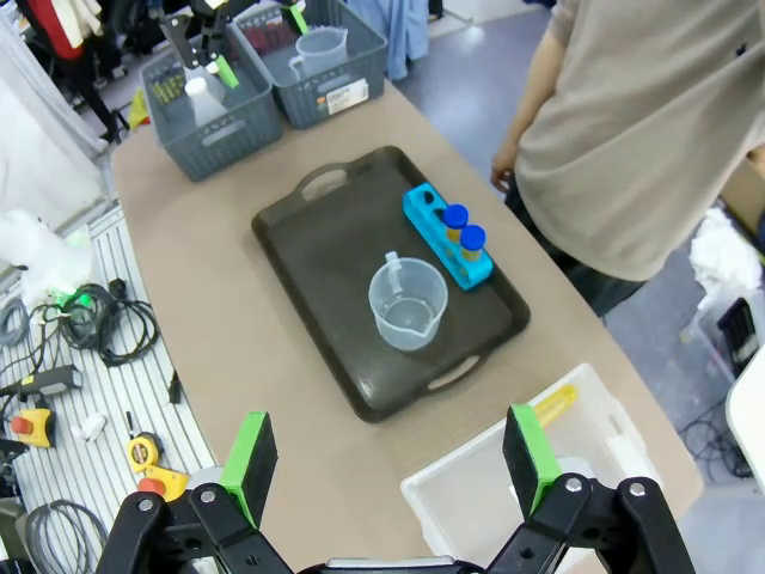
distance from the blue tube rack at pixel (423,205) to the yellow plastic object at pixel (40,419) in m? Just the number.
0.873

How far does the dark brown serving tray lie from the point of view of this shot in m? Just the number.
0.686

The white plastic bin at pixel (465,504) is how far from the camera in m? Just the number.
0.536

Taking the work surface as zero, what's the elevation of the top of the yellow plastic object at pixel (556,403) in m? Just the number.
0.053

